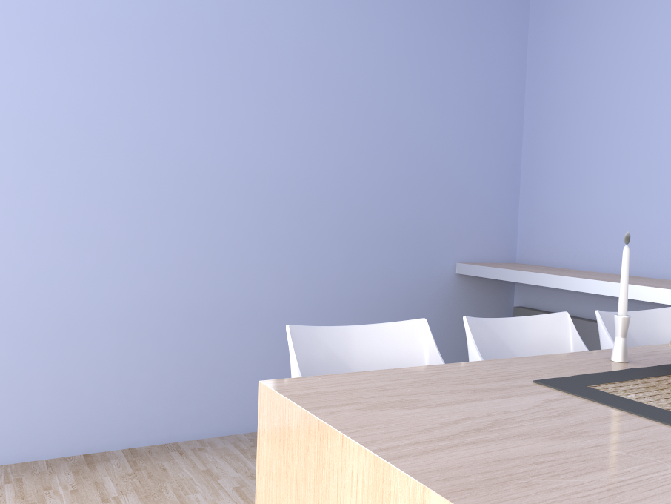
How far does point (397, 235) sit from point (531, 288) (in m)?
0.93

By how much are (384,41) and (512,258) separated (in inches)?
59.0

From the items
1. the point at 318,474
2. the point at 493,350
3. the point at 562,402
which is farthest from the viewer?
the point at 493,350

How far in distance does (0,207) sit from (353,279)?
1.68m

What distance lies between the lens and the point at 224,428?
318 cm

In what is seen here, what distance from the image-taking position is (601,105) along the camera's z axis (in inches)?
136

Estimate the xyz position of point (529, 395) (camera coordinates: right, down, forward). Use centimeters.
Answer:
(40, 30, 135)

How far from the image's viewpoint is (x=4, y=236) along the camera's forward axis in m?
2.68

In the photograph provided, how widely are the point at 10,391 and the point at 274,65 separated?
186 centimetres

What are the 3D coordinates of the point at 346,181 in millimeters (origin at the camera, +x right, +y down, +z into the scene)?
(60, -367, 3404)

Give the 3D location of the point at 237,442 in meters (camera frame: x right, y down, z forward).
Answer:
(-0.46, 0.89, 3.09)

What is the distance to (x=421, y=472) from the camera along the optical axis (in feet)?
3.01

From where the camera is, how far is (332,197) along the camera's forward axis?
3.37 m

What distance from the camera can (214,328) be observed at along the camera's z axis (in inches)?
123

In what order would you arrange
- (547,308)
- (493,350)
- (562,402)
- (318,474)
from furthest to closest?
(547,308) → (493,350) → (562,402) → (318,474)

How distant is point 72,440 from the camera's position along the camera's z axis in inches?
112

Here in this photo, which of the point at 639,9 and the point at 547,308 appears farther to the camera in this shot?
the point at 547,308

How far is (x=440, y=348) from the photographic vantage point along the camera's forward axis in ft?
12.3

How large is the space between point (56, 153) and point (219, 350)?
1.13 m

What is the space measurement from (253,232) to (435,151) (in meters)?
1.16

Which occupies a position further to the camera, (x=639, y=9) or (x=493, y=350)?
(x=639, y=9)

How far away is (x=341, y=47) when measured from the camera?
334 centimetres
